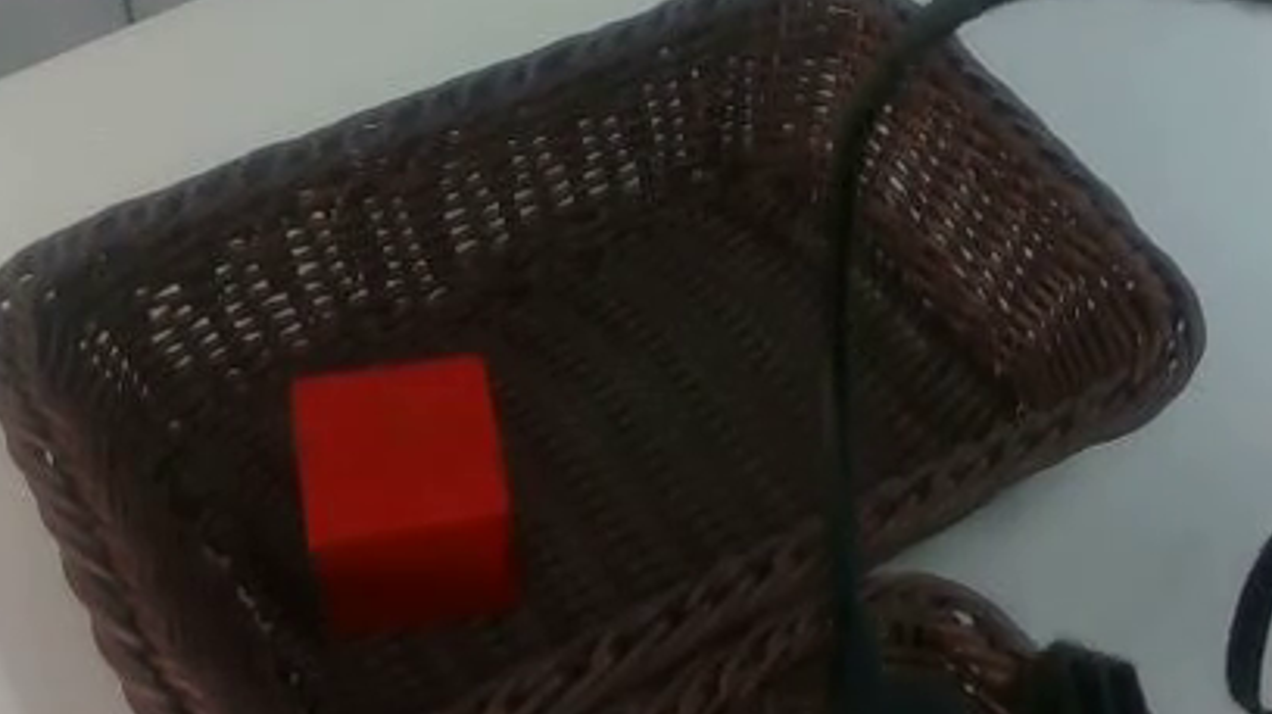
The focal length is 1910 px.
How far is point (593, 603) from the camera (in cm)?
51.0
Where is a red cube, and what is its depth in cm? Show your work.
Location: (394, 441)
Edges: (387, 365), (423, 625)
Size in pixels = √((423 - 387)² + (625 - 365)²) = 262 px
Physical size ≈ 6.9 cm
Distance from the camera = focal length × physical size / size in pixels = 1910 × 6.9 / 262 = 50.3 cm
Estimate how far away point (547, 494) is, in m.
0.532
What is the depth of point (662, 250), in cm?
59.2
